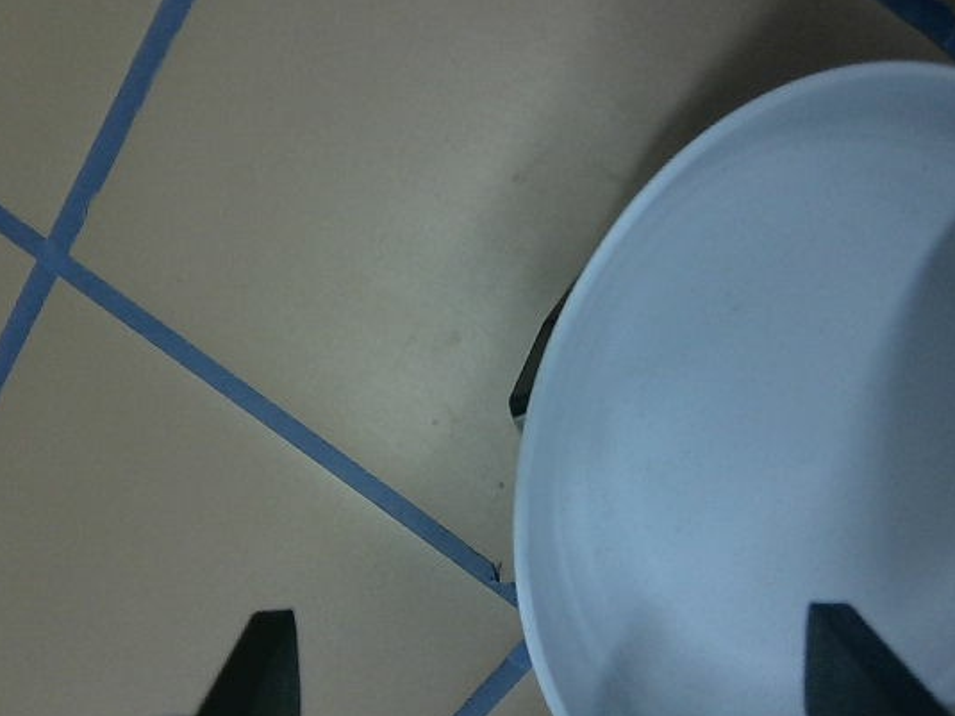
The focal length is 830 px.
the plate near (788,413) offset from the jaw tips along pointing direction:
9 centimeters.
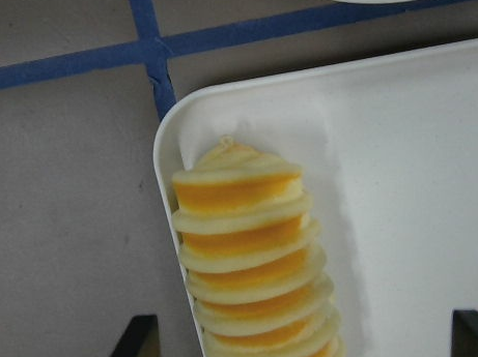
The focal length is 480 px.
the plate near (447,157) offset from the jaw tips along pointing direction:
8 centimeters.
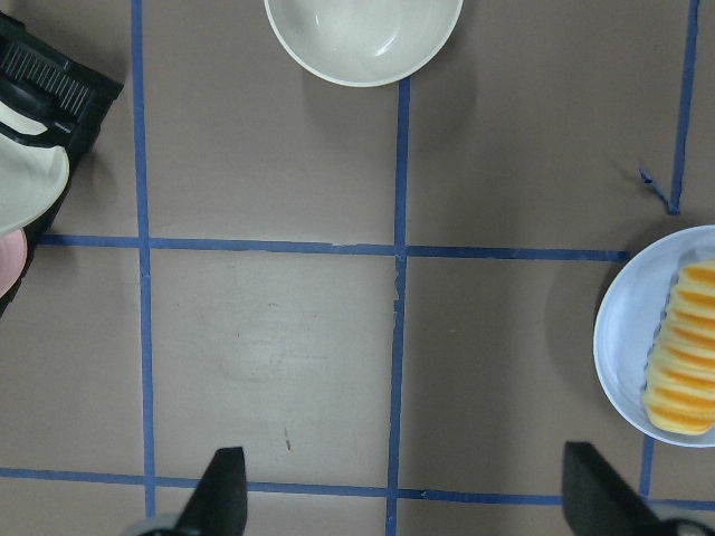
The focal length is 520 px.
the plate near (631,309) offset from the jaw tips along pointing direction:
31 centimeters.
